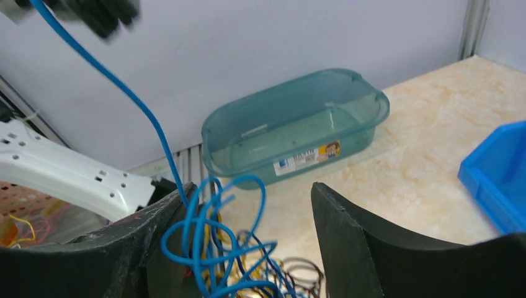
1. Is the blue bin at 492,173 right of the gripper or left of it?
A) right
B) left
A
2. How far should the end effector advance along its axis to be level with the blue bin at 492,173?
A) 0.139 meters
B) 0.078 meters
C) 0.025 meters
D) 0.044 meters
A
